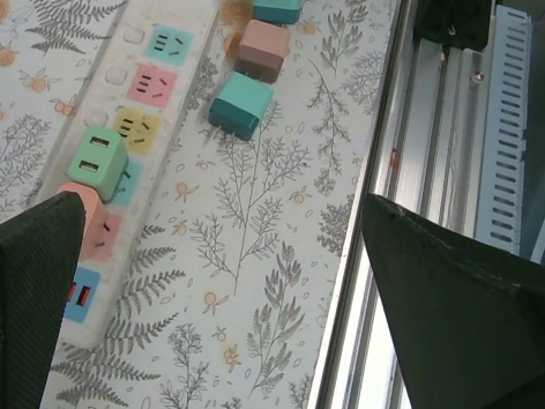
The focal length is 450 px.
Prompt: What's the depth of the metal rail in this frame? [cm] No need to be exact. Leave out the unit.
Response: 40

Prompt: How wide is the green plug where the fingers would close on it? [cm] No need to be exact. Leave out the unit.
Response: 4

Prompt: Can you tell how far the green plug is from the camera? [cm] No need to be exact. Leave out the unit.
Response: 29

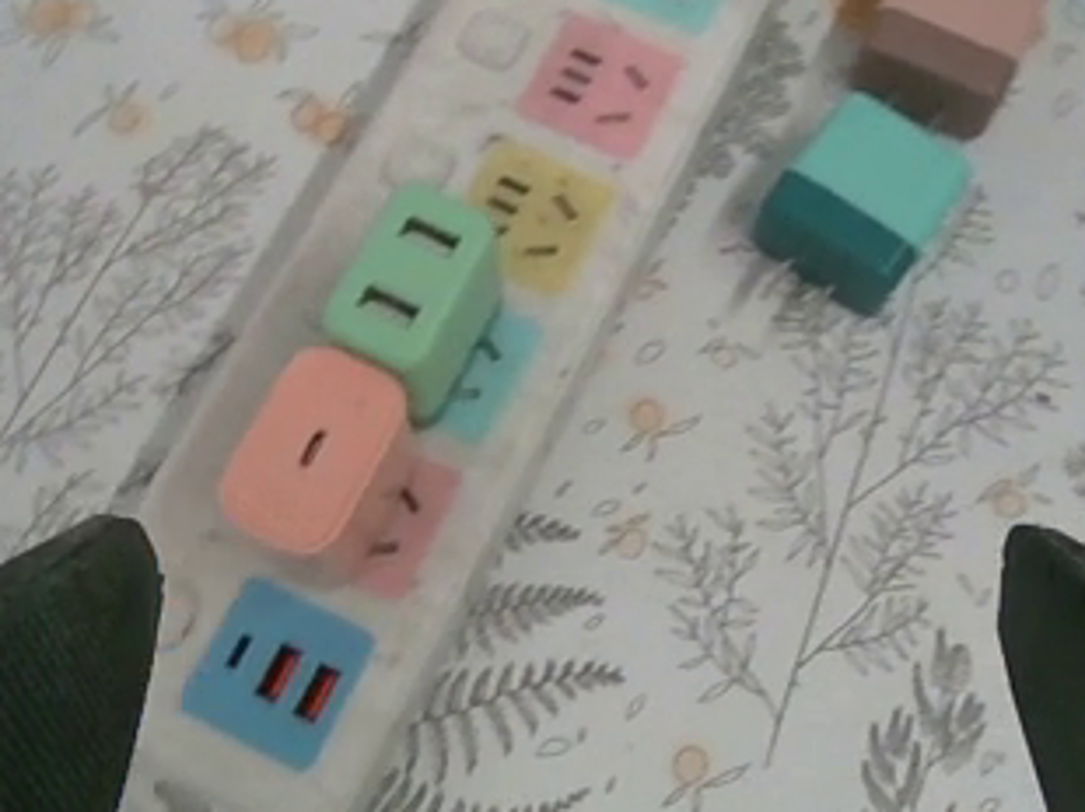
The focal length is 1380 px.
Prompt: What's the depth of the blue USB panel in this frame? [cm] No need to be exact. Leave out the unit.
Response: 31

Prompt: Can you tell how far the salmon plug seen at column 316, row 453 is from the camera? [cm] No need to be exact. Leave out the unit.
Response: 28

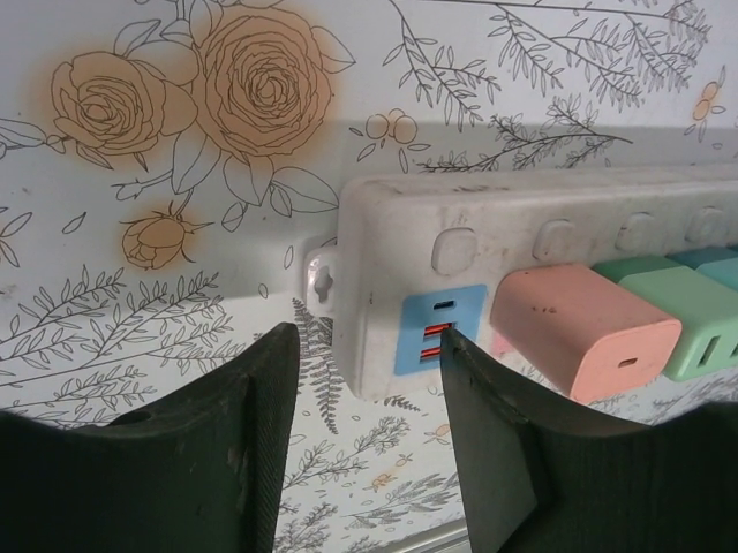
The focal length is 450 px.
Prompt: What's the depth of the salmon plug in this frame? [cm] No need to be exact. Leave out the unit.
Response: 14

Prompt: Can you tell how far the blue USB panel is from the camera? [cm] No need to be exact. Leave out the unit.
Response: 16

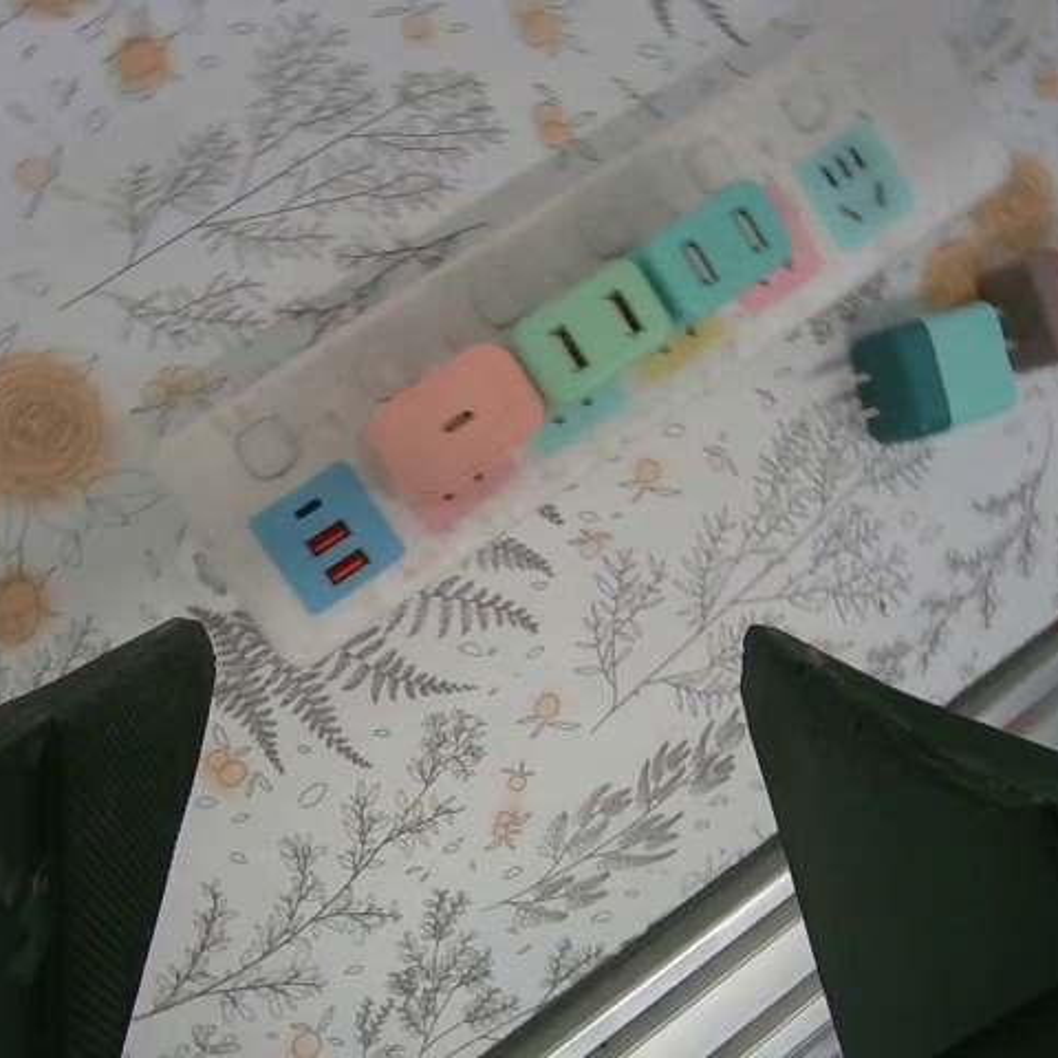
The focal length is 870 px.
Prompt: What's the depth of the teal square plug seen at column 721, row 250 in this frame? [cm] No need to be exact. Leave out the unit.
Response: 23

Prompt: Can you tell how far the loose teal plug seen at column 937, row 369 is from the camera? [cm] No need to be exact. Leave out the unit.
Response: 30

